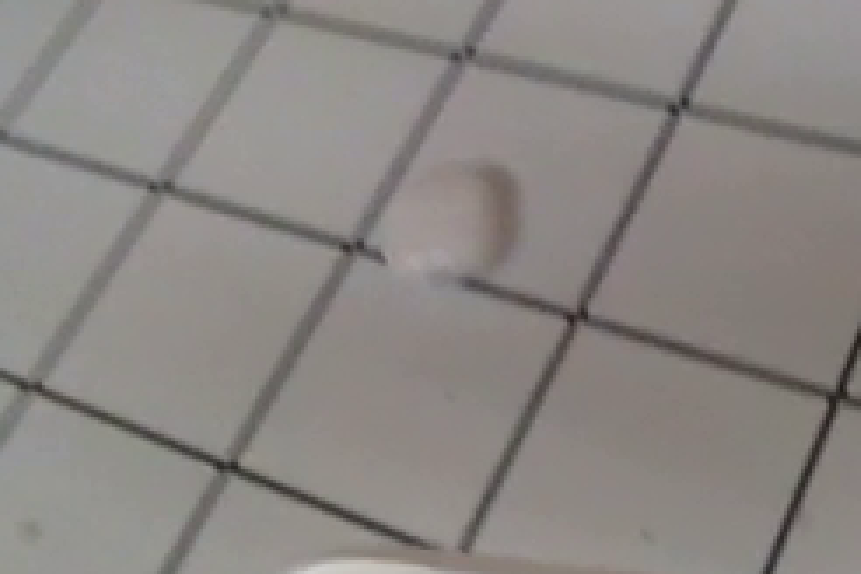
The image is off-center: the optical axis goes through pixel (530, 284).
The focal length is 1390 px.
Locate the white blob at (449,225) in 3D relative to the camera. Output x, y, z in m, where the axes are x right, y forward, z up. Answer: (-0.032, 0.544, 0.023)
